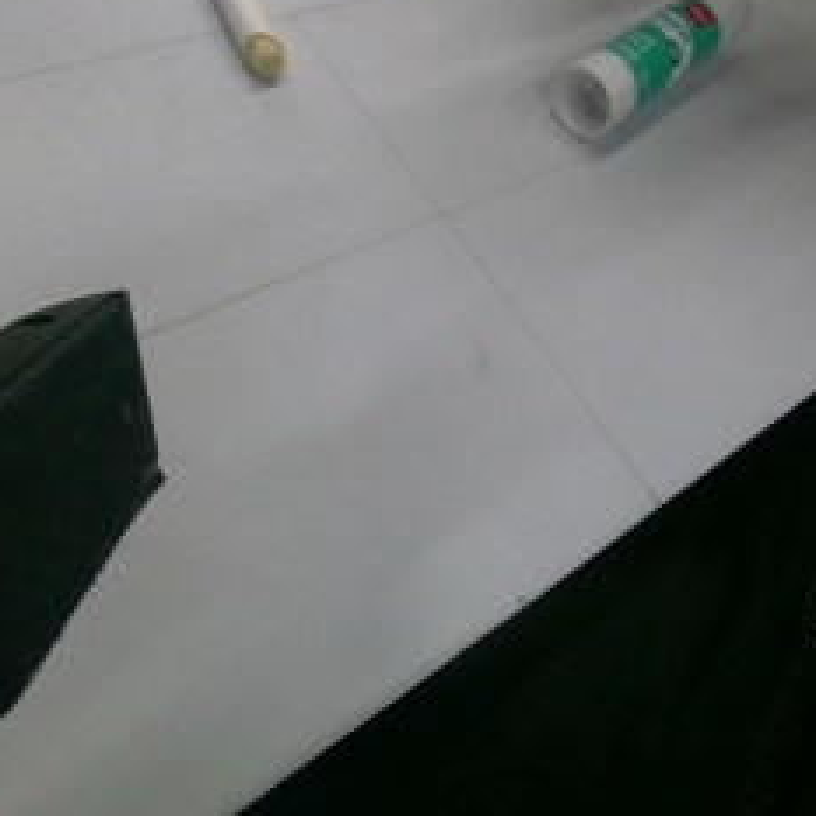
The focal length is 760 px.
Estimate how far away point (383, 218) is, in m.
0.228
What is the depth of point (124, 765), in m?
0.150
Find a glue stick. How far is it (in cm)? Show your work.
Pixel: (677, 40)
Endpoints: (633, 28), (670, 83)
Size in the image = sqrt((670 - 633)^2 + (83 - 28)^2) = 66 px
Actual size ≈ 2.3 cm
Distance = focal length * actual size / size in the image = 760 * 2.3 / 66 = 26.5 cm
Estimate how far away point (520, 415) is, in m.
0.210
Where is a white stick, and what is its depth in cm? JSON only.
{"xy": [246, 22], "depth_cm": 23.4}
